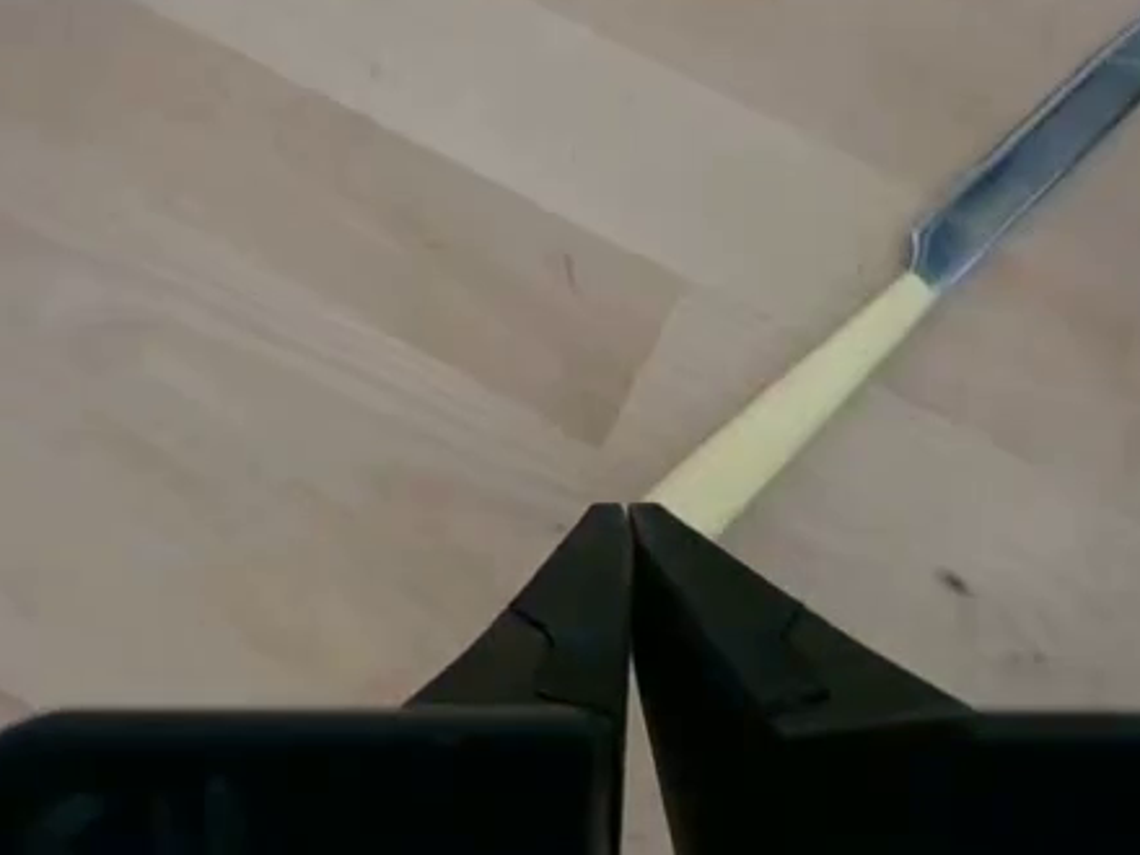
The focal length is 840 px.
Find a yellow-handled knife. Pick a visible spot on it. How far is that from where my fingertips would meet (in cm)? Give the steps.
Where the fingertips would meet: at (621, 536), depth ~ 10.9 cm
Yellow-handled knife: at (718, 480), depth ~ 20.4 cm
Forward = object depth - fingertip depth = 20.4 - 10.9 = 9.5 cm
Right of the fingertips ~ 3.3 cm
Down from the fingertips ~ 0.3 cm
Straight-line distance = sqrt(forward**2 + right**2 + down**2) = sqrt(9.5**2 + 3.3**2 + 0.3**2) = 10.1 cm
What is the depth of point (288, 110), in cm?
22.5
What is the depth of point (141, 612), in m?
0.23
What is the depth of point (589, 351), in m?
0.21
